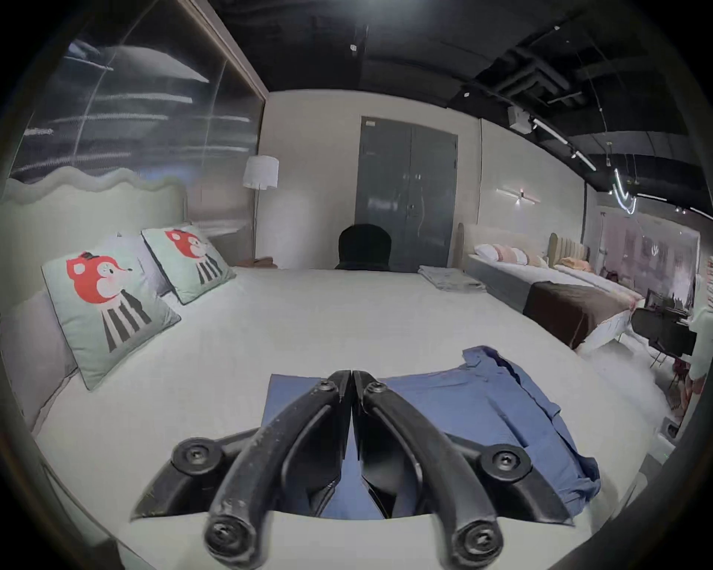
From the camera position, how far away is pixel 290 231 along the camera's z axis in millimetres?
2605

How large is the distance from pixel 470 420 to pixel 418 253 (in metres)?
2.80

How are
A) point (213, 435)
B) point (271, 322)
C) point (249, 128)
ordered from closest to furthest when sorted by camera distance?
point (213, 435)
point (271, 322)
point (249, 128)

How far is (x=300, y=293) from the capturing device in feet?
2.88

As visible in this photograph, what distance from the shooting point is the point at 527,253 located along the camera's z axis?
8.226ft

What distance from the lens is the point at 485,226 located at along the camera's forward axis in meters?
2.70

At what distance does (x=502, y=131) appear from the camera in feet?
7.70

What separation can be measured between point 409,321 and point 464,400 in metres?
0.36

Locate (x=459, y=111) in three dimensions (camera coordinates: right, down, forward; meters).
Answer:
(1.582, -2.663, 2.273)

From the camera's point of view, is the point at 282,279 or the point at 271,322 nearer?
the point at 271,322

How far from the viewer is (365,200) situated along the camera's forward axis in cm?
262.5

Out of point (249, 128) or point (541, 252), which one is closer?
point (249, 128)

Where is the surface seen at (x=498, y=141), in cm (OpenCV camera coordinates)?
(230.7, -233.7, 240.9)

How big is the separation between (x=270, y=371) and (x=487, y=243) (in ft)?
10.18

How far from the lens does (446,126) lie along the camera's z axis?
92.71 inches

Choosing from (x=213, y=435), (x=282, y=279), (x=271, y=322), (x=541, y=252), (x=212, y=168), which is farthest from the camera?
(x=541, y=252)

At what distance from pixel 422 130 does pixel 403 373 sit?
3.16 meters

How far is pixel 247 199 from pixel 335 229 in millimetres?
1196

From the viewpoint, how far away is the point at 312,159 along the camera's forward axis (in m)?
2.38

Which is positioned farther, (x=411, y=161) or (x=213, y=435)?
(x=411, y=161)

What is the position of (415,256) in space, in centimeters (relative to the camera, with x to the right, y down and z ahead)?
(84.0, -40.0, 294.1)

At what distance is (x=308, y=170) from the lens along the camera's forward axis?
2422 millimetres

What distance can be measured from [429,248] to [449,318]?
2.39m
